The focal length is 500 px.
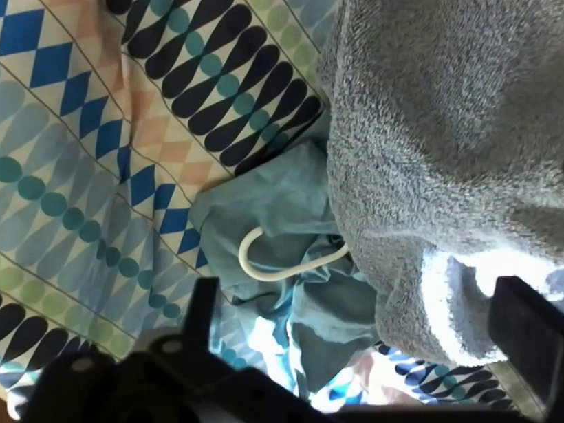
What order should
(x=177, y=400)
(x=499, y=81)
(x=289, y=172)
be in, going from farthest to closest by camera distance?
(x=289, y=172) > (x=499, y=81) > (x=177, y=400)

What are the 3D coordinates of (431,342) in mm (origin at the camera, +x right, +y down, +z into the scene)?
(123, 109, 417)

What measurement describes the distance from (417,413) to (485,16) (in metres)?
0.289

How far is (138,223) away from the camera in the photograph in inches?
16.68

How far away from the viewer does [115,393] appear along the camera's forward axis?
106 mm

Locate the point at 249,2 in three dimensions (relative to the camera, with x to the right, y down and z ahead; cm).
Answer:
(-2.3, -14.6, 35.8)

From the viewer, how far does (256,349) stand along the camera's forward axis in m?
0.530

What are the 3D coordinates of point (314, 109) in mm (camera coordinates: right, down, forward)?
(26, -81, 407)

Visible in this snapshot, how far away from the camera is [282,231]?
44.9cm

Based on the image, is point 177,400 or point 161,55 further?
point 161,55

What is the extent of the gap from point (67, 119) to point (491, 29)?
0.288 m

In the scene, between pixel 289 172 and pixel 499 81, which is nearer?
pixel 499 81

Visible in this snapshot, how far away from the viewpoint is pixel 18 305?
0.366 m

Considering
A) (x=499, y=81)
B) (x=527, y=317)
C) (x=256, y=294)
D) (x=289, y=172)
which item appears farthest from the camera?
(x=256, y=294)

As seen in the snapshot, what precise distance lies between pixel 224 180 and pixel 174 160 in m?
0.044

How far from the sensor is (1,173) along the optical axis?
340mm

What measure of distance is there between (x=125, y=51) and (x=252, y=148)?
0.392 ft

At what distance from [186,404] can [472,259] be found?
0.313 m

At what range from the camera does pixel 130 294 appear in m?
0.440

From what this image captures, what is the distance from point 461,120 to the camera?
318mm

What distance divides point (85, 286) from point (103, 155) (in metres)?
0.106

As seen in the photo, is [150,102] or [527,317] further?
[150,102]

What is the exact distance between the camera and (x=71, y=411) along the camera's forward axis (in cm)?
9.0
